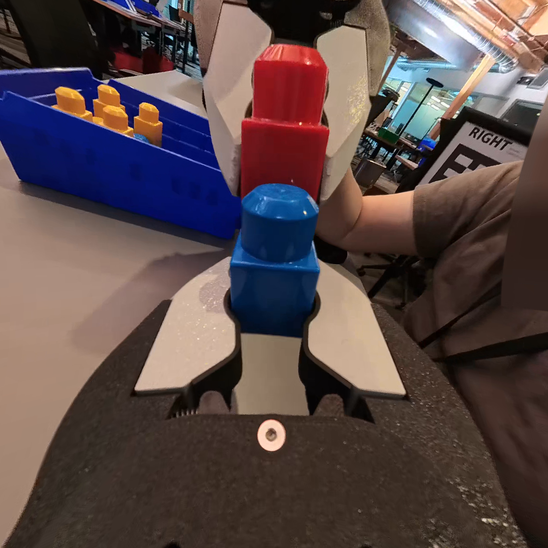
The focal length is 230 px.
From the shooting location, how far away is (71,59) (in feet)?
3.10

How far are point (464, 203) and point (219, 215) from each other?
0.35 metres

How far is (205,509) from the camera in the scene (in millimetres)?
40

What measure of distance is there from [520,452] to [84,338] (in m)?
0.40

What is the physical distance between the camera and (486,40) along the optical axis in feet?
13.81

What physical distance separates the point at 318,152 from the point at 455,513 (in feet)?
0.34

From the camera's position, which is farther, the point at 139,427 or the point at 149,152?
the point at 149,152

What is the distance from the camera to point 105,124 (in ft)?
0.98

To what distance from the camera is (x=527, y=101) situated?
4.56m

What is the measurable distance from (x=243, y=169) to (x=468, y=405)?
0.34 m

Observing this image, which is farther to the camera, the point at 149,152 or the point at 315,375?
the point at 149,152

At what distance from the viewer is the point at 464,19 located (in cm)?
403.7

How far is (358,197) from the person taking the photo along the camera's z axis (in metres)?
0.38

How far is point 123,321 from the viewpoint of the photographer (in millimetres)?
209

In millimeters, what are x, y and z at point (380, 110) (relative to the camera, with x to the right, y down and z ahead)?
(873, -1337, 1878)

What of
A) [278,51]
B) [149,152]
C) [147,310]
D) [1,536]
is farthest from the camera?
[149,152]

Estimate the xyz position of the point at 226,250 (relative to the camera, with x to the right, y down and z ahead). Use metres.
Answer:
(-0.070, -0.034, 0.336)

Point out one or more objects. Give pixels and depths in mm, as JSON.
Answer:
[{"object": "glossy blue plastic block", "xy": [274, 284], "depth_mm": 80}, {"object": "grey table", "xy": [74, 266], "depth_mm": 229}]
